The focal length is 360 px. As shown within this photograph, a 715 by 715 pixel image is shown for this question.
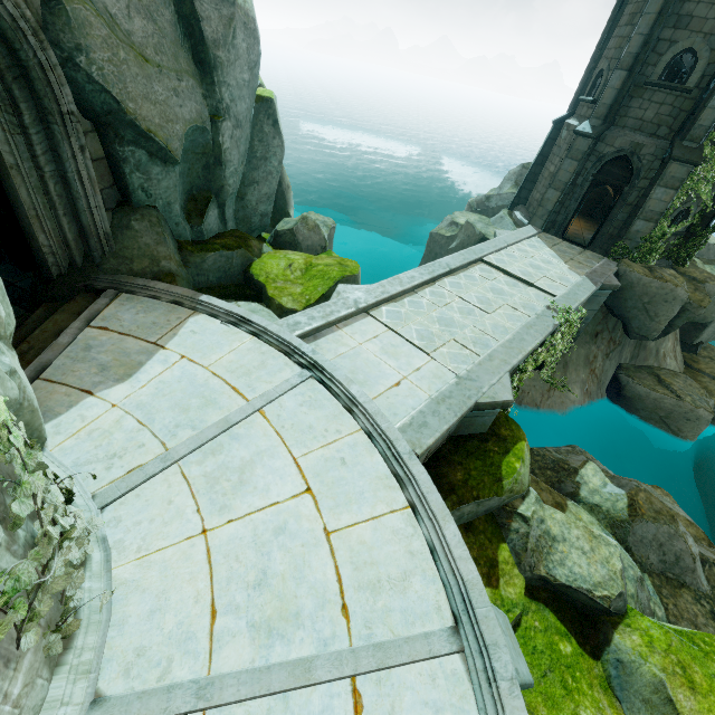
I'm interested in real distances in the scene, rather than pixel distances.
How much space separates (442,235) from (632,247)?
8335 millimetres

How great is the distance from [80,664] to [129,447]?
8.19 ft

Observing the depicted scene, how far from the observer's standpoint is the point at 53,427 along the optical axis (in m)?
5.19

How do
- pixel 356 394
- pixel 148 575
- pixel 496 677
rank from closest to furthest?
pixel 496 677 → pixel 148 575 → pixel 356 394

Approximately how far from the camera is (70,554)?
10.5 feet

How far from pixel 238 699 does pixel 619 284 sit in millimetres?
15395

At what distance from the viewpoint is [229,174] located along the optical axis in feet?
31.0

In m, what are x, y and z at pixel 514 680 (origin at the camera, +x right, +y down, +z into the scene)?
(1.64, 3.38, 3.74)

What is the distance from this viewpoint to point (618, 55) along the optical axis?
13.6 m

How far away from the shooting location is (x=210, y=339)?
7.18 metres

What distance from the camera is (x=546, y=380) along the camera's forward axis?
48.0ft

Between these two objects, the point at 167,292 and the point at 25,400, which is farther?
the point at 167,292

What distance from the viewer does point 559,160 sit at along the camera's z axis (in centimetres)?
1594

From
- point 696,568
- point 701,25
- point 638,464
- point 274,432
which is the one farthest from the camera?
point 638,464

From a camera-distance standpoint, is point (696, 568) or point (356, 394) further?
point (696, 568)

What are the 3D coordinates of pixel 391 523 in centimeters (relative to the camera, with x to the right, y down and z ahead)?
(47, 231, 497)

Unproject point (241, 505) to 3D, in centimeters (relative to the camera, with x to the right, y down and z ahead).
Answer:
(-155, 199, 480)

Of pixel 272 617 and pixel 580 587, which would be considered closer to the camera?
pixel 272 617

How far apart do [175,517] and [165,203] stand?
23.1 ft

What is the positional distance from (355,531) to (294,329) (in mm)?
4308

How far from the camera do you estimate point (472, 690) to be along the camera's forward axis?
377 cm

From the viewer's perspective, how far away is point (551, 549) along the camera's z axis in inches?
285

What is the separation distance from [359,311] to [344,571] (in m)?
5.73
